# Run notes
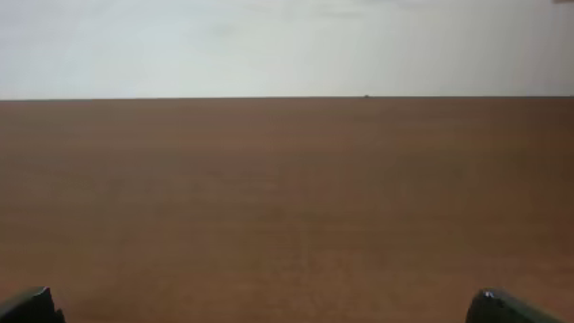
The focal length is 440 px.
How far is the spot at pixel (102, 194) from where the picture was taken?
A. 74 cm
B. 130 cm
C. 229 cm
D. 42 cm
D.
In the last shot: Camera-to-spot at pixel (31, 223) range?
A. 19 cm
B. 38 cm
B.
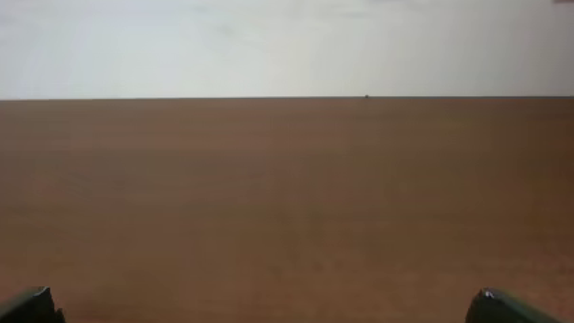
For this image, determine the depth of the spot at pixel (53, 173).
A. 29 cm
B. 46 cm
B.
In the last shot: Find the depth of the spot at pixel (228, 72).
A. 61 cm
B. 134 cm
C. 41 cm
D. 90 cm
A.
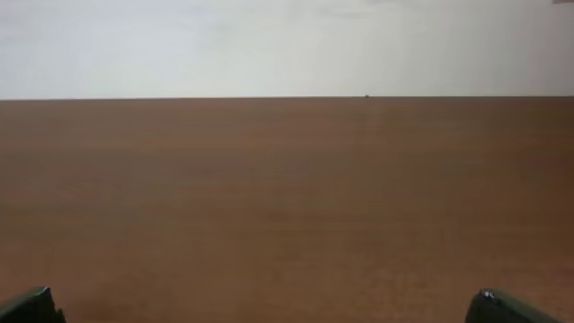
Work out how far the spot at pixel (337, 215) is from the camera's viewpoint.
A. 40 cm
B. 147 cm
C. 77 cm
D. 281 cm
A.
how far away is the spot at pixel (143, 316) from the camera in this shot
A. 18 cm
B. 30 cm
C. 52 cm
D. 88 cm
B.
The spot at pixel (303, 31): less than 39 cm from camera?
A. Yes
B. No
B.
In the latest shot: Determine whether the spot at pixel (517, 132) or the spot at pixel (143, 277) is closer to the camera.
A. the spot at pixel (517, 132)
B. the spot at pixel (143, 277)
B.
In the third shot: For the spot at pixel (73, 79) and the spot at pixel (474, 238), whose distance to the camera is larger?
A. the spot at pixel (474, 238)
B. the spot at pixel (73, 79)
B.
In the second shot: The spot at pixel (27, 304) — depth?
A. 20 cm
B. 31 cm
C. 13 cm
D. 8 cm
D.
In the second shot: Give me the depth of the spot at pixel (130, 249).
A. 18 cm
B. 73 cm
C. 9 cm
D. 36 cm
D.
